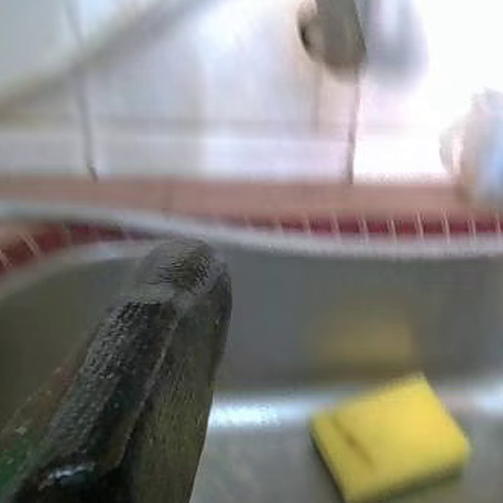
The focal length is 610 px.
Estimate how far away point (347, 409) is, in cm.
43.5
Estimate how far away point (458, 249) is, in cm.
40.6
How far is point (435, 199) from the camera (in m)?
0.453
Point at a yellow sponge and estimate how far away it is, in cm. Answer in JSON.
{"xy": [391, 439], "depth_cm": 41.9}
